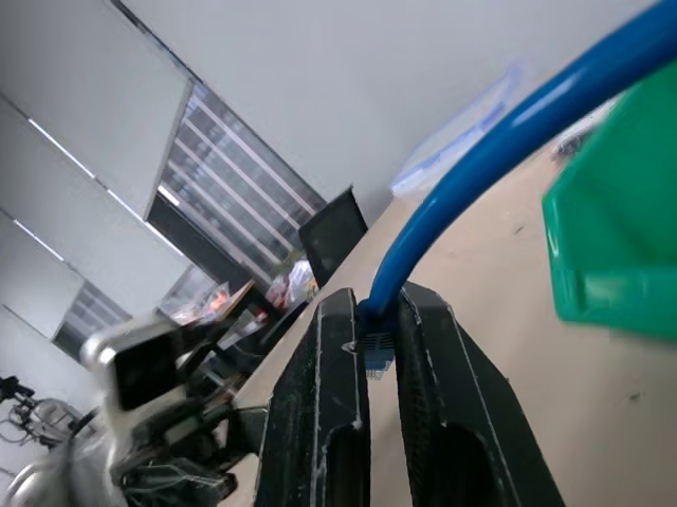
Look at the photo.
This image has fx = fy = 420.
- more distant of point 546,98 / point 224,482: Point 224,482
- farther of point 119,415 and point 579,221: Point 119,415
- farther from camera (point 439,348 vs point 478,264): Point 478,264
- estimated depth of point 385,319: 8.5 cm
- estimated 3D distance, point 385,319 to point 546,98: 4.9 cm
